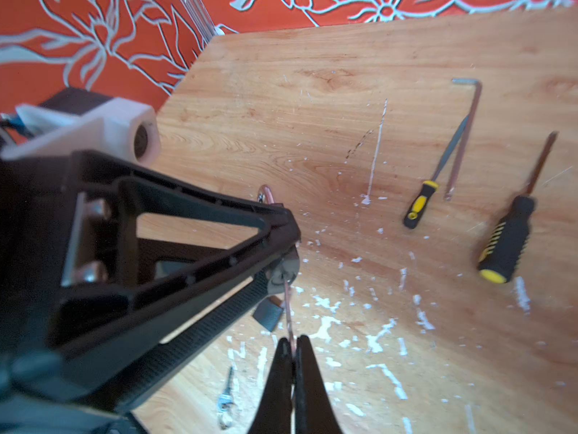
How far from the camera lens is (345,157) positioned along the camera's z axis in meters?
0.36

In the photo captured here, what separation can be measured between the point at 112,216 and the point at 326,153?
334mm

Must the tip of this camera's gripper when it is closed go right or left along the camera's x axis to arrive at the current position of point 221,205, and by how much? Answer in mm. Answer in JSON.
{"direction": "left", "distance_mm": 28}

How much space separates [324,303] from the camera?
288mm

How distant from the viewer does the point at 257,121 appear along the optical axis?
467 millimetres

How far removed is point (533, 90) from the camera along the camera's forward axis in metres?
0.30

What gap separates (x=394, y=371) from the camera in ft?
0.79

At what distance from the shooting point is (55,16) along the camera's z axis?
1.522 feet

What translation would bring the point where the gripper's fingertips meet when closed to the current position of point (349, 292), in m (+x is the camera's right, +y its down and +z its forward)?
(0.069, 0.034, 0.188)

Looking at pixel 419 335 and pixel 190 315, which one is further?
pixel 419 335

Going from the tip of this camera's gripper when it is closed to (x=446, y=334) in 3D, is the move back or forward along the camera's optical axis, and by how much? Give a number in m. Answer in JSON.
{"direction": "forward", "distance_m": 0.140}

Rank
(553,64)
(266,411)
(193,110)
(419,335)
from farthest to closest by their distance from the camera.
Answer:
(193,110) → (553,64) → (419,335) → (266,411)

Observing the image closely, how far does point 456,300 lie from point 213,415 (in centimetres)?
28.7

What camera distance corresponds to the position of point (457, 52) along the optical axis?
367 millimetres

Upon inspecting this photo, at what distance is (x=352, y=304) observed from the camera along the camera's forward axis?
277 millimetres

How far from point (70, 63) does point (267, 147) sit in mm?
453

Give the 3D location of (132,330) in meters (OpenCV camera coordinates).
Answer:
(-0.037, 0.025, 0.059)

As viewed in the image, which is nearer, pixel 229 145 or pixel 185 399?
pixel 185 399

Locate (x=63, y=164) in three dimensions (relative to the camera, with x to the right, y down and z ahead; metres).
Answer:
(-0.071, -0.016, 0.077)

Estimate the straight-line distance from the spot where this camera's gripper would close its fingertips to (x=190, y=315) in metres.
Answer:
0.04

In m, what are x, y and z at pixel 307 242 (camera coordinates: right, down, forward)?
(0.025, 0.031, 0.327)

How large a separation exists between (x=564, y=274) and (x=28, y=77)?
32.93 inches

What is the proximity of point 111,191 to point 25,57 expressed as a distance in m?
0.63

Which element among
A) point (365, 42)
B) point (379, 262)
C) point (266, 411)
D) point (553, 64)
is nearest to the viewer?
point (266, 411)

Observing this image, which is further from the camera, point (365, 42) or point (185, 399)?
point (365, 42)

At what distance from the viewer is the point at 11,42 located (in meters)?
0.43

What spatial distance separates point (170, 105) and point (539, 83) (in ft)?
2.29
